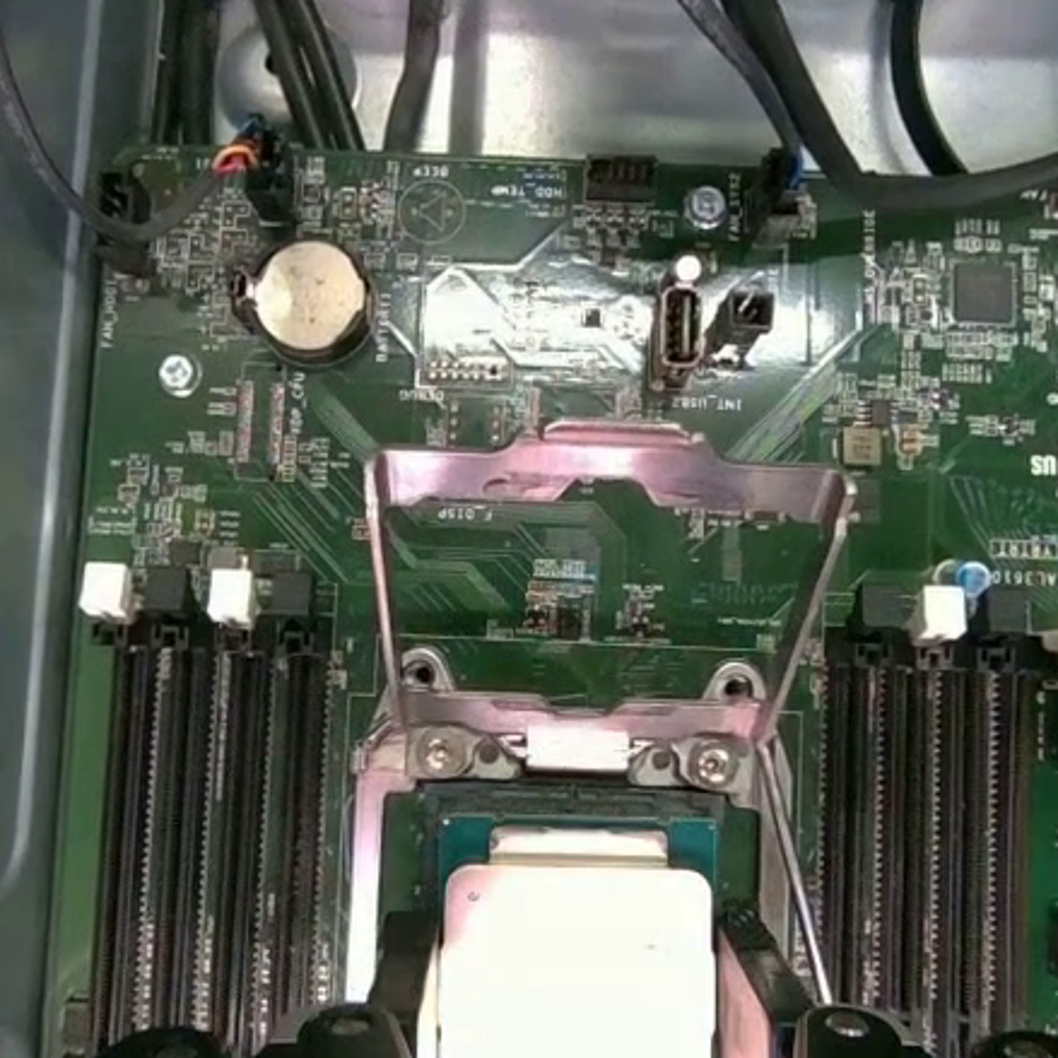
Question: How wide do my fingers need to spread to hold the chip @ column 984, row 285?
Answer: 0.5 inches

